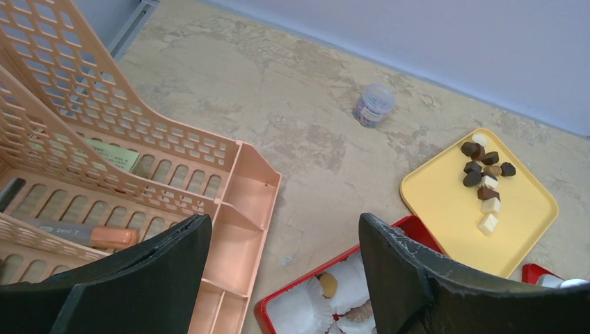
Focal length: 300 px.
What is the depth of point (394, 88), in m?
0.627
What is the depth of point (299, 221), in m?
0.430
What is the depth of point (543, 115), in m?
0.732
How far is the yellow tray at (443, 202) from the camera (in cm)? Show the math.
Actual size ~ 22.3 cm
Edge pixels: (435, 156), (526, 253)
Size in the image = sqrt((526 - 435)**2 + (253 - 156)**2) = 133 px
Depth = focal length * actual size / size in the image = 300 * 22.3 / 133 = 50.3 cm
